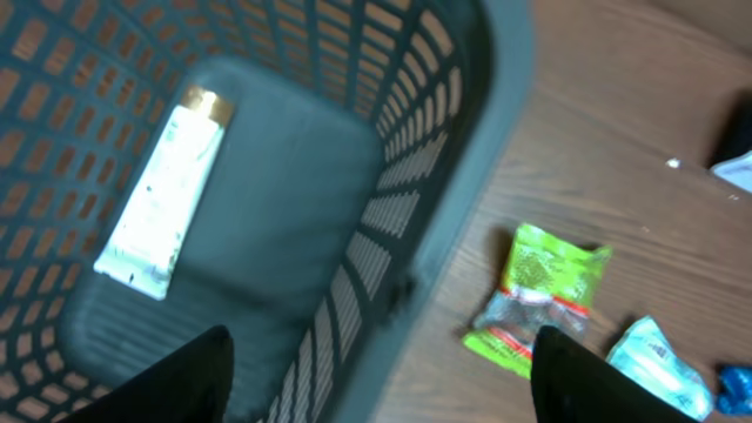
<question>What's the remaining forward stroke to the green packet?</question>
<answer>about 25.8 centimetres</answer>
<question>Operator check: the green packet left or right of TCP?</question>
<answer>right</answer>
